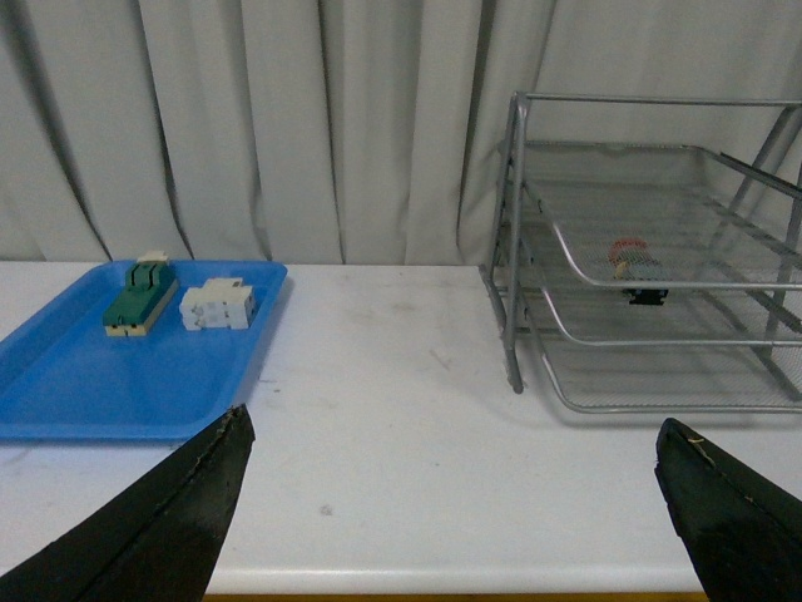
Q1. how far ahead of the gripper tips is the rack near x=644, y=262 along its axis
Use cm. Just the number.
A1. 33

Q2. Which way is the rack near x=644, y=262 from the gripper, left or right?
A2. right

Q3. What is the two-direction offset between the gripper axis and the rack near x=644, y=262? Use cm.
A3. 21 right, then 12 down

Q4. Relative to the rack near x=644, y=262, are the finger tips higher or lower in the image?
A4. lower

